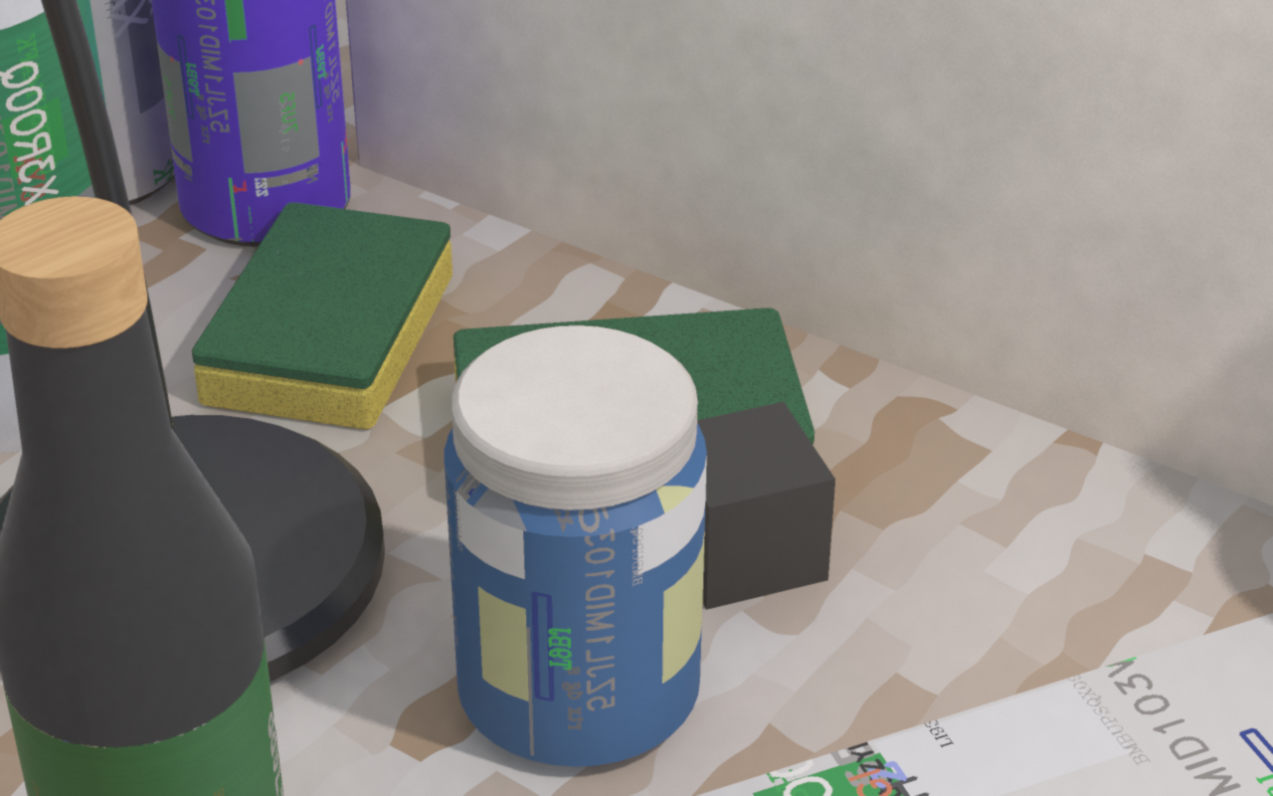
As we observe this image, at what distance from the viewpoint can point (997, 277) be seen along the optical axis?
2.576 ft

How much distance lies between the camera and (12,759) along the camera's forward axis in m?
0.677

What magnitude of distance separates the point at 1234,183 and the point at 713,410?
180mm

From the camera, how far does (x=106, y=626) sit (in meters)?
0.505

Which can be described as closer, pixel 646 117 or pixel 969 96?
pixel 969 96

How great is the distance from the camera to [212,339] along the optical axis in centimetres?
80.1

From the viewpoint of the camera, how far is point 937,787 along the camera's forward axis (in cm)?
66.9

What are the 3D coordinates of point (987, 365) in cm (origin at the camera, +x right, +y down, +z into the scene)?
(12.1, -1.1, 80.7)

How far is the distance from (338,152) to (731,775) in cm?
32.4

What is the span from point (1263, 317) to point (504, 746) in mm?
272

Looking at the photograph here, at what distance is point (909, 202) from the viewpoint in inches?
31.09

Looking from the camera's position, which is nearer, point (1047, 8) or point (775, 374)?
point (1047, 8)

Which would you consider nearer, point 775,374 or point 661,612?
point 661,612

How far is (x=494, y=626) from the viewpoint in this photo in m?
0.645

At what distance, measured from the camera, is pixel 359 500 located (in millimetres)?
742

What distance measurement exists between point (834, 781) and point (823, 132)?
23.5 centimetres

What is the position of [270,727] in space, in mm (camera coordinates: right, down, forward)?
(-87, 78, 558)
